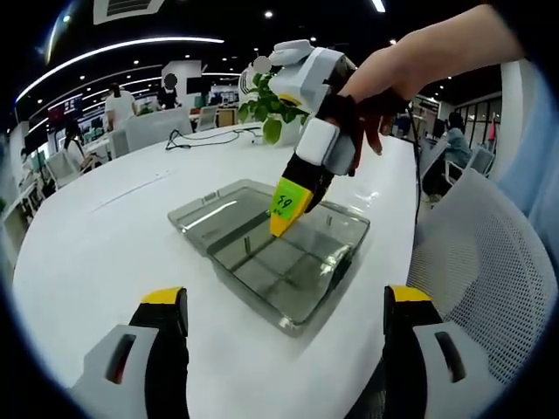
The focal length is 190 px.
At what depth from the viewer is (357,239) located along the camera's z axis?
184 millimetres

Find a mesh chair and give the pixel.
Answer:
[489, 263]

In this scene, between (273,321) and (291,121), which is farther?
(291,121)

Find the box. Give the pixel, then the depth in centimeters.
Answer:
(263, 253), 22.5 centimeters

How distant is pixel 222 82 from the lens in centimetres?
421.4

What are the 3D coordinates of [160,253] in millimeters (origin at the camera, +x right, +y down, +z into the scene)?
(-170, 62, 207)

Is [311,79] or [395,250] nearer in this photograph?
[311,79]

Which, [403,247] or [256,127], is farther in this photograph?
[256,127]

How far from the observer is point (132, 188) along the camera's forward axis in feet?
1.190

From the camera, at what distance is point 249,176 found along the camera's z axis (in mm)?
424

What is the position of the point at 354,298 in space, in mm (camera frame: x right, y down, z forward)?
(76, 98, 173)

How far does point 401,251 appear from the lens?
0.759 feet

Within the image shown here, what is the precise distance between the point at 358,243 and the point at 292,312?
9.8 cm

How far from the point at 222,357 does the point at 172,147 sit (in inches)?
32.32

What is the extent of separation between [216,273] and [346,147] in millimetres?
190

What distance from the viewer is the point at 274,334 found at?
5.46 inches

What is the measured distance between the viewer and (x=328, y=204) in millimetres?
247

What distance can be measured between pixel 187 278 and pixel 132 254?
0.111 metres

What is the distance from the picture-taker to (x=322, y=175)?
0.538 feet
